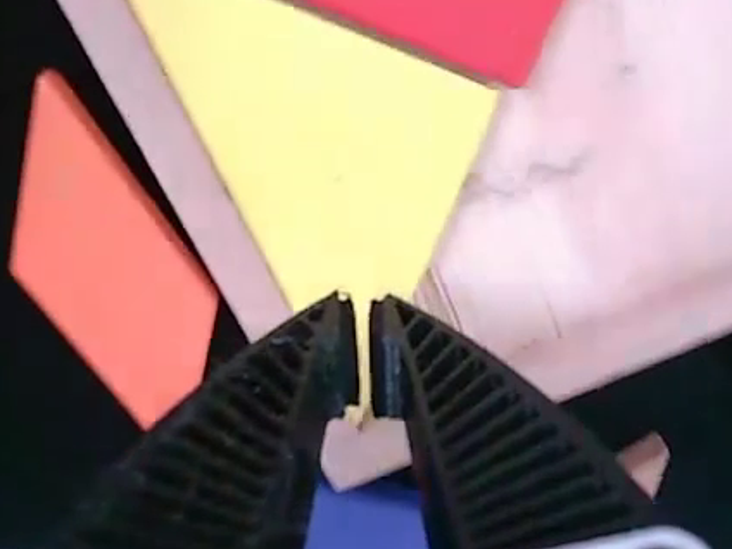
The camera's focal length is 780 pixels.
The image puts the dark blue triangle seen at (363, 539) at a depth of 6.6 in.
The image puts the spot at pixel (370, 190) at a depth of 5.4 in.
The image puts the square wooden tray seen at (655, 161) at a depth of 5.6 in.
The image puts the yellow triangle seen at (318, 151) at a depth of 5.3 in.
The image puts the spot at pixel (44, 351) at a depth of 6.2 in.
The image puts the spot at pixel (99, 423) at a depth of 6.4 in.
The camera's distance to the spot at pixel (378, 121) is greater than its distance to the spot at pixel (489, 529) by 1.9 in.
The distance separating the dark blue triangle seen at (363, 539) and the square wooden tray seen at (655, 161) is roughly 3.8 in.
